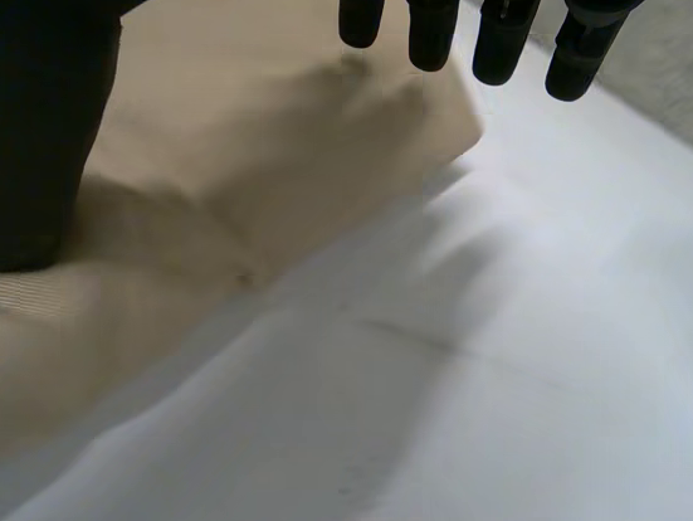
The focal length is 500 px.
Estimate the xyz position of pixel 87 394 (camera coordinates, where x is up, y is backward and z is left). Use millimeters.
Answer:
(-33, -120, 63)

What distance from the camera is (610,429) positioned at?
6.99 inches

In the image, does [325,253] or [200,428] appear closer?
[200,428]

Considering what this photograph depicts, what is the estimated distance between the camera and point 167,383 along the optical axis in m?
0.130

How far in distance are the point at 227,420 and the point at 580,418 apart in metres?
0.124

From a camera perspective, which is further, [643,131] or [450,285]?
[643,131]

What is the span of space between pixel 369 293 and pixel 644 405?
0.382 ft

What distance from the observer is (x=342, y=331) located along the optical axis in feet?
0.535

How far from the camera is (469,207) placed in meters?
0.247

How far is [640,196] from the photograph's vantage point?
1.140 ft

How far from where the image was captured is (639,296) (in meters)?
0.249

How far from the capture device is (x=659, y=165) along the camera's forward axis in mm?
425

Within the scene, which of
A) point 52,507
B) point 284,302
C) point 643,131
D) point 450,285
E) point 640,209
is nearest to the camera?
point 52,507

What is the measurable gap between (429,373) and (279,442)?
57 millimetres

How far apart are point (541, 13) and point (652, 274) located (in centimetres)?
43.0

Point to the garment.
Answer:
[255, 142]

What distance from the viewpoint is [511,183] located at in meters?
0.283

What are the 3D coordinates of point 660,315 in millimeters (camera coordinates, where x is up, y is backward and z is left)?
(-27, -243, -154)
